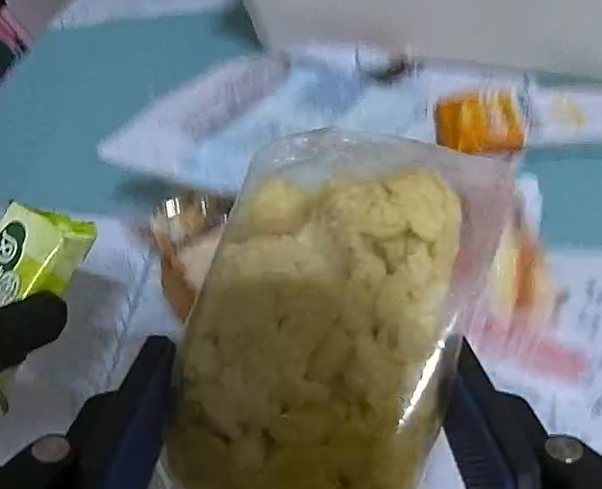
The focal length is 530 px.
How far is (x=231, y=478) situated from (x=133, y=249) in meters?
0.214

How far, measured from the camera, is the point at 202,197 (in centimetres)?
26.1

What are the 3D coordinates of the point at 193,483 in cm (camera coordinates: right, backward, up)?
(-2.3, -10.3, -5.2)

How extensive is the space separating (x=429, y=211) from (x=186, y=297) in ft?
0.436

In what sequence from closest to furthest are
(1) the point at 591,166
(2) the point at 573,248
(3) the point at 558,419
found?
1. (3) the point at 558,419
2. (2) the point at 573,248
3. (1) the point at 591,166

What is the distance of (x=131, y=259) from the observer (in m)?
0.288

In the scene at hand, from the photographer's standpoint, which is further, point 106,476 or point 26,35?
point 26,35

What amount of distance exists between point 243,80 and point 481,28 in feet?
0.490

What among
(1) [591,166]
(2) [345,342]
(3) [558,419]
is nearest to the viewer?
(2) [345,342]

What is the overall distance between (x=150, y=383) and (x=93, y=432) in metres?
0.018

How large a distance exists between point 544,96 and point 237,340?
255mm

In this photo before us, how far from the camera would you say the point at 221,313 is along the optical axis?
10.7cm

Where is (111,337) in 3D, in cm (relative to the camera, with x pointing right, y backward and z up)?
(-10.0, -26.2, -5.0)

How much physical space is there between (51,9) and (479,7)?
123.9 centimetres

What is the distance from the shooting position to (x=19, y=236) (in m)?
0.160

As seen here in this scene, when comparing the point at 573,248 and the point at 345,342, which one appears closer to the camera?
the point at 345,342

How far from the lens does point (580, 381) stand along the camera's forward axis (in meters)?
0.204

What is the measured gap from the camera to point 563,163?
0.269 metres

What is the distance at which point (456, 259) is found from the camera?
0.344 feet

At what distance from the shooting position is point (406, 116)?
284 mm

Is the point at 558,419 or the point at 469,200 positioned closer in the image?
the point at 469,200

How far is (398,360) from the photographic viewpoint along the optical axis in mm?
100

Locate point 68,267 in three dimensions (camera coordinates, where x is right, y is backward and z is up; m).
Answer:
(-0.078, -0.163, -0.008)
